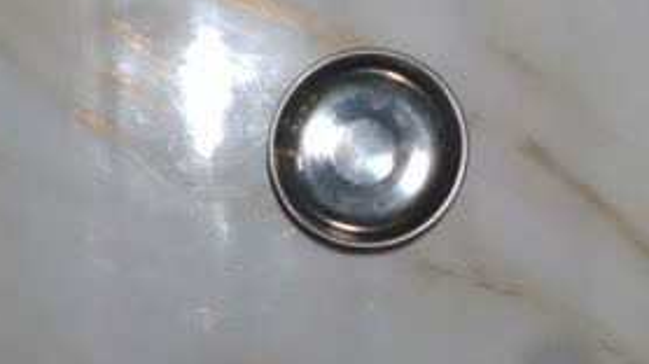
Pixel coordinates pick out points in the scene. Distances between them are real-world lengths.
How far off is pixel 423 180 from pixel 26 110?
0.532ft

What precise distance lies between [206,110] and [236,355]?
100 mm

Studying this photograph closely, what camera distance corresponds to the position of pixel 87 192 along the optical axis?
42.1cm

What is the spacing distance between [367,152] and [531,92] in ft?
0.229

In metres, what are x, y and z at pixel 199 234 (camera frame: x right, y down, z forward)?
(-0.050, 0.021, 0.424)

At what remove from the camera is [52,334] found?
0.416 meters

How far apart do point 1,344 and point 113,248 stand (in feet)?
0.197

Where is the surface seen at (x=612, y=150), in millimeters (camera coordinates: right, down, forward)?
(115, -12, 441)

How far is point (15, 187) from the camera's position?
41.8cm

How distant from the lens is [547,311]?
43.5 cm

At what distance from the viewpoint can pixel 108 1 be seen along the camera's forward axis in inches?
16.78

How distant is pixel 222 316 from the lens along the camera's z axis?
0.423m

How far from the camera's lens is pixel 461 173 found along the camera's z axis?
0.428 m

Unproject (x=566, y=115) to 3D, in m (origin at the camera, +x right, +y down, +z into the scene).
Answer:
(0.096, -0.026, 0.440)

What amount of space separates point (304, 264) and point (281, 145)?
4.9 cm

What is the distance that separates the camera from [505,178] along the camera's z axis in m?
0.436

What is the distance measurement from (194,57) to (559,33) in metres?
0.146

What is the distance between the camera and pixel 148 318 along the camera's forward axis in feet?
1.378
